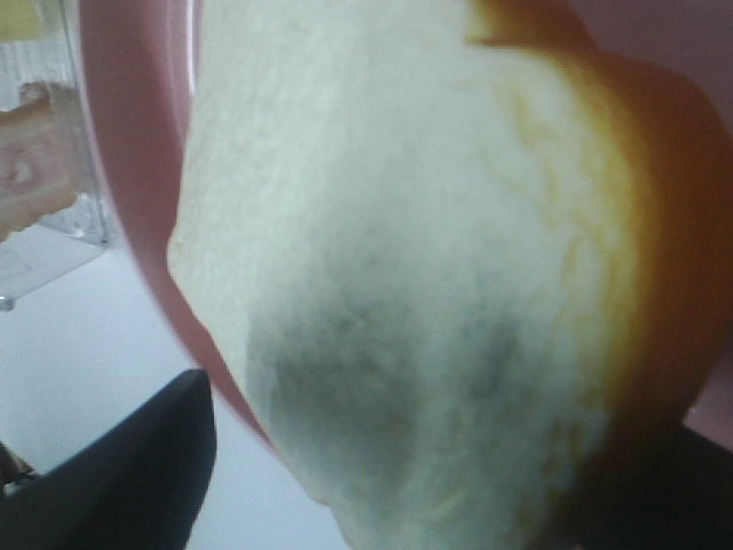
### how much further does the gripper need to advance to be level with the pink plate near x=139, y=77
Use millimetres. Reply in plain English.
The forward offset of the pink plate near x=139, y=77 from the gripper's fingertips along the approach axis is 78 millimetres.

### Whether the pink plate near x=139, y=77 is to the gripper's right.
No

